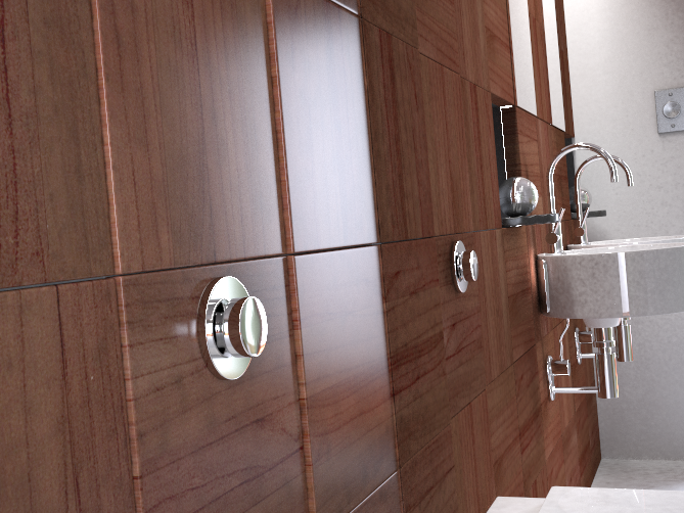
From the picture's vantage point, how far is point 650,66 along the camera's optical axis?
113cm

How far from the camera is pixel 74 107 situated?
670 millimetres

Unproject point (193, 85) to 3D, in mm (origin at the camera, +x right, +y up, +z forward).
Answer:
(-137, 158, 831)

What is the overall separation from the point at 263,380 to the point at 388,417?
0.37 metres

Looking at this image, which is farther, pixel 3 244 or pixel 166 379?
pixel 166 379

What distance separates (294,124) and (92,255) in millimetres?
401

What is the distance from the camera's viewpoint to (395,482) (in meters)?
1.26

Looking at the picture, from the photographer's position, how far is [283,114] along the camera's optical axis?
3.28 ft

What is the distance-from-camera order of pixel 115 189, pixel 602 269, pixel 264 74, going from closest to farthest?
pixel 115 189, pixel 264 74, pixel 602 269

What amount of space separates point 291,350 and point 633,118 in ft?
1.71

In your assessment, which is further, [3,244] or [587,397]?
[587,397]

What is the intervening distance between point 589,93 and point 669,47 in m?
0.11

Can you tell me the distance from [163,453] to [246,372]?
164mm

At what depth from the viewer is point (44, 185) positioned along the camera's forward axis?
0.63m

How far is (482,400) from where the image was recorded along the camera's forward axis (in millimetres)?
1232

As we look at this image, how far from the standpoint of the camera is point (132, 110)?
0.73 meters

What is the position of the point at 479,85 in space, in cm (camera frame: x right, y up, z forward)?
(18, 23, 121)

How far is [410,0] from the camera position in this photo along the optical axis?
1237 mm

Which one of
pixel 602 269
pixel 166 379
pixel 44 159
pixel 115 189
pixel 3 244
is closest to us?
pixel 3 244

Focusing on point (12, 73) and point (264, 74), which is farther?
point (264, 74)

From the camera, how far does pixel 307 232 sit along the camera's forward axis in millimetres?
1036

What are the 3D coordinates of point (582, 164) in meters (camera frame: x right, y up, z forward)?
(0.31, 0.12, 1.17)

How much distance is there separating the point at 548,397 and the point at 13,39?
84 cm
